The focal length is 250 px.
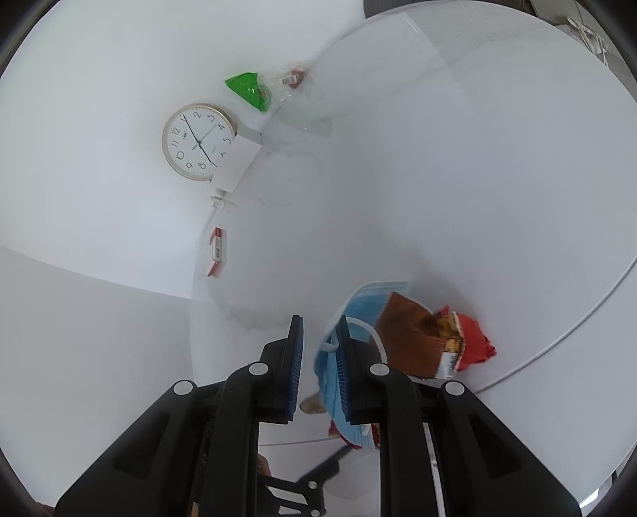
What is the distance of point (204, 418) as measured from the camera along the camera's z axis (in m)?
0.061

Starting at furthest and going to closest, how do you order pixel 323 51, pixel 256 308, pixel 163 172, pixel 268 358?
pixel 163 172, pixel 323 51, pixel 256 308, pixel 268 358

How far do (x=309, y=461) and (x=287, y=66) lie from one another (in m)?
0.890

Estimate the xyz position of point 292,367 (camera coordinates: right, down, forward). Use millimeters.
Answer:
(-9, 38, 82)

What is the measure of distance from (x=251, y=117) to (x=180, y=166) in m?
0.276

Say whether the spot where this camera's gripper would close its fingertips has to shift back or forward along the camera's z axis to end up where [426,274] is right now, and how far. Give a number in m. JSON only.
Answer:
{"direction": "forward", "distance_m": 0.080}

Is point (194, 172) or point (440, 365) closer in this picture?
point (440, 365)

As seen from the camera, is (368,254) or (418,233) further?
(368,254)

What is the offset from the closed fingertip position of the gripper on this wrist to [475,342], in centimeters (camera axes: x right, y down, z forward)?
(10.9, 2.0, 1.0)

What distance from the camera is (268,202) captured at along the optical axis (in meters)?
0.503

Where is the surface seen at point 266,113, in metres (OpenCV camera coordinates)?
(-0.157, -0.457, 0.644)

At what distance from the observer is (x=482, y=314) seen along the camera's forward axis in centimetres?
16.1

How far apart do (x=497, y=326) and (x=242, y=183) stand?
0.715m

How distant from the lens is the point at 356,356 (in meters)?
0.087

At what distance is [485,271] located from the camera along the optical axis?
167 mm

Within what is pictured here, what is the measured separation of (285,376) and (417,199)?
220 mm

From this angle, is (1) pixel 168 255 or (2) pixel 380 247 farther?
(1) pixel 168 255

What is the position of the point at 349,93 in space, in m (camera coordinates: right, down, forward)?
(0.058, -0.313, 0.375)

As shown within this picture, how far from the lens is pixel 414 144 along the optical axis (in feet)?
0.814

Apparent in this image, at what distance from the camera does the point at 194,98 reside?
526mm

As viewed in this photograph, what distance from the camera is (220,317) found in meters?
0.572

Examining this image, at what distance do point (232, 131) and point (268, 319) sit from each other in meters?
0.536

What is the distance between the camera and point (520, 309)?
0.137m

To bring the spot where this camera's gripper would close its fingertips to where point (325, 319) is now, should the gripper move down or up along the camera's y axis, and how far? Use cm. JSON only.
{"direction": "down", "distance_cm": 3.5}

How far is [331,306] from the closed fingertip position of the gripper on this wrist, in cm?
16.7

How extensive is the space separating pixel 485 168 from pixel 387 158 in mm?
127

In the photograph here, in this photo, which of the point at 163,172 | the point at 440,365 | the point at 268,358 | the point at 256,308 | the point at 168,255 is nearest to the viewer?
the point at 268,358
